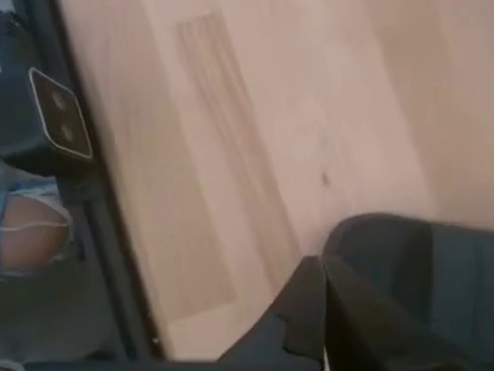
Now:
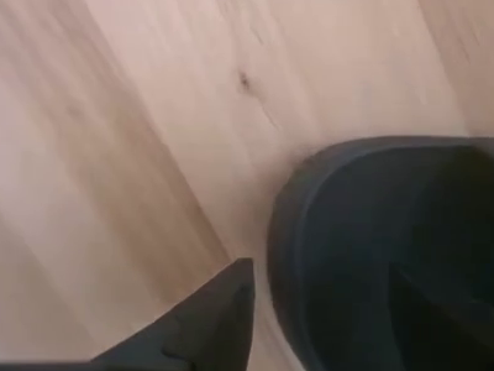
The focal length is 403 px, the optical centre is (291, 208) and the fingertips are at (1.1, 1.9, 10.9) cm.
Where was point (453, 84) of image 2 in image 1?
[433, 192]
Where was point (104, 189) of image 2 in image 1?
[254, 221]
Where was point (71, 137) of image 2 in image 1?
[243, 188]
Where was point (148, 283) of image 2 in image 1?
[264, 270]
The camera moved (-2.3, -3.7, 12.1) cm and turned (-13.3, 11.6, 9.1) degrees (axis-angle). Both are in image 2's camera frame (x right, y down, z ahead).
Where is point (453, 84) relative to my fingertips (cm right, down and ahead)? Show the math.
Same point in image 1: (433, 192)
Lens distortion: small
Corrected for the turn = (433, 192) rotated by (13.3, -11.6, -9.1) degrees = (339, 83)
Shift in x = 339 - 453 = -114 px
Pixels from centre = 339 - 291 = 48 px
Depth = (focal length · move right - pixels from centre · move ahead) / shift = (403 · (-2.3) - 48 · 12.1) / (-114) = (-926.9 - 580.8) / (-114) = -1507.7 / (-114) = 13.2 cm
Right of the camera = (x - centre x) · depth / focal length = (453 - 291) · 13.2 / 403 = 5.3 cm
Down from the camera = (y - centre y) · depth / focal length = (84 - 208) · 13.2 / 403 = -4.1 cm
Offset = (right, down, depth) - fingertips = (5.3, -4.1, 13.2) - (1.1, 1.9, 10.9) = (4.2, -6.0, 2.3) cm
Between the fingers? no
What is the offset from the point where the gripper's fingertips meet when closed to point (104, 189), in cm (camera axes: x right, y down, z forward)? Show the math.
Same point in image 1: (254, 221)
Lens distortion: small
Corrected for the turn = (254, 221) rotated by (13.3, -11.6, -9.1) degrees = (162, 138)
Shift in x = 162 - 104 = 58 px
Pixels from centre = 162 - 291 = -129 px
Depth = (focal length · move right - pixels from centre · move ahead) / shift = (403 · (-2.3) - (-129) · 12.1) / 58 = (-926.9 - (-1560.9)) / 58 = 634 / 58 = 10.9 cm
Right of the camera = (x - centre x) · depth / focal length = (104 - 291) · 10.9 / 403 = -5.1 cm
Down from the camera = (y - centre y) · depth / focal length = (189 - 208) · 10.9 / 403 = -0.5 cm
Offset = (right, down, depth) - fingertips = (-5.1, -0.5, 10.9) - (1.1, 1.9, 10.9) = (-6.2, -2.4, 0.0) cm
Between the fingers? no
